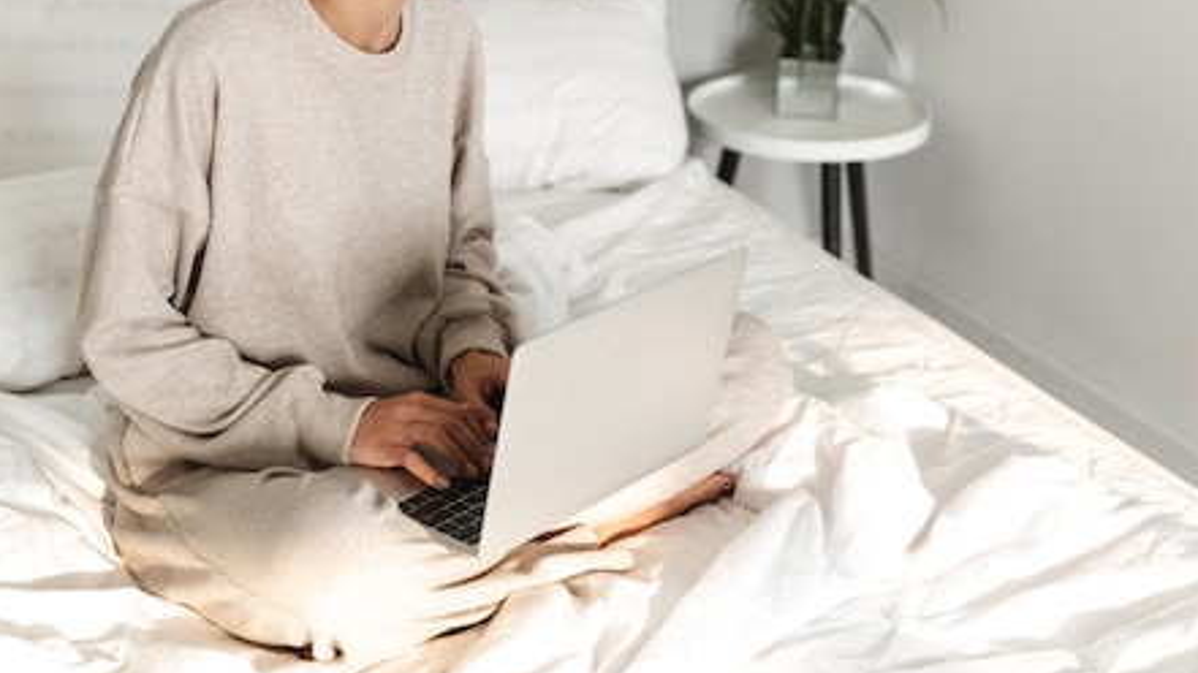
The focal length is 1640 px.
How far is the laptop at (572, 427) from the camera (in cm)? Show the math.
Opposite edges: (398, 505), (737, 313)
Actual size ≈ 29.2 cm
Size in the image = √((737 − 398)² + (505 − 313)²) = 390 px
Distance = focal length × actual size ÷ size in the image = 1640 × 29.2 ÷ 390 = 122.8 cm
